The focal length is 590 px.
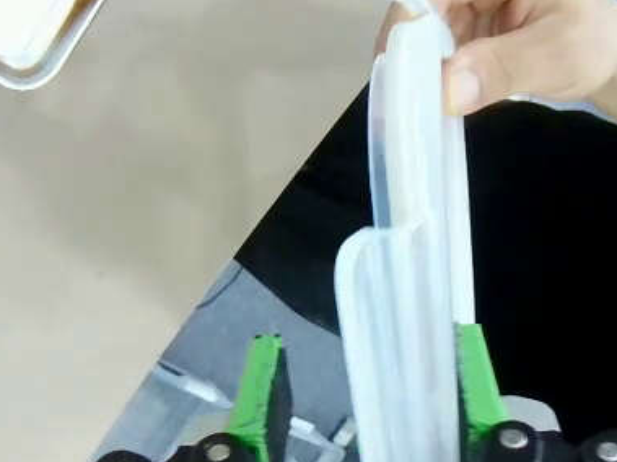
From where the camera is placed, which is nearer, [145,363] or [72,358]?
[72,358]

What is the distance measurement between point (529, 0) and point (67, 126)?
1.159 feet

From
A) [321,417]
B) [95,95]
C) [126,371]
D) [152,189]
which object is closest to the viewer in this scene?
[95,95]

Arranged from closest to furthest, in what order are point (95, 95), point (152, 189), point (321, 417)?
point (95, 95), point (152, 189), point (321, 417)

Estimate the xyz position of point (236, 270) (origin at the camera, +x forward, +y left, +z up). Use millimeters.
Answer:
(1612, 197, -109)

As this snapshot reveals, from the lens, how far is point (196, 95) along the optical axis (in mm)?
478

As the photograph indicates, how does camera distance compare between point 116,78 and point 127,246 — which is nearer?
point 116,78

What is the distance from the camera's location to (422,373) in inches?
5.25

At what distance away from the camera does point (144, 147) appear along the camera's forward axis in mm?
470

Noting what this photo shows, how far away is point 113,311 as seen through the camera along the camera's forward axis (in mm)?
500

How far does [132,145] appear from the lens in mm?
465

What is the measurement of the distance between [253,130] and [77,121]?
0.15 metres

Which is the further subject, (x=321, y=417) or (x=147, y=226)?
(x=321, y=417)

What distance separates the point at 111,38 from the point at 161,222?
0.527 ft

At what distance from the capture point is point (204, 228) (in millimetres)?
520

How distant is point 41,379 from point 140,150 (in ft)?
0.73

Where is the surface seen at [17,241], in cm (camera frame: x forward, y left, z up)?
(43.9, 23.6, -0.8)

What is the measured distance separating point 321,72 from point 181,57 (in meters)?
0.13

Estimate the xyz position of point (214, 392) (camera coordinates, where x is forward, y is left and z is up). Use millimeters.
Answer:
(1636, 274, -460)

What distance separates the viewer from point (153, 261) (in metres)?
0.51

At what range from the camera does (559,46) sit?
19.7 centimetres

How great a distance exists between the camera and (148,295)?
0.51m

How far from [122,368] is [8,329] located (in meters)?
0.11
